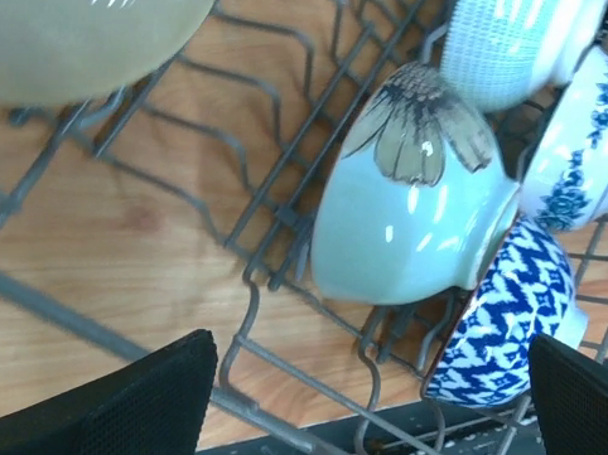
Prompt: Is the gripper pointing at the zigzag bowl seen at <507, 323> tightly enough, meaning within 2in?
Response: no

Prompt: Current distance from fingertips to the flowered celadon bowl seen at <400, 216>? Round it.
Response: approximately 3in

Prompt: Along the tool's pointing axis, how far past the tip is the zigzag bowl seen at <507, 323>? Round it.
Response: approximately 2in

